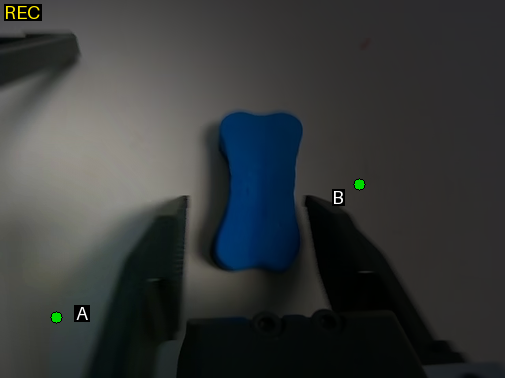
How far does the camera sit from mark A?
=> 13.3cm.
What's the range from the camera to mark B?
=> 16.4cm.
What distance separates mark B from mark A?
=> 15.6cm.
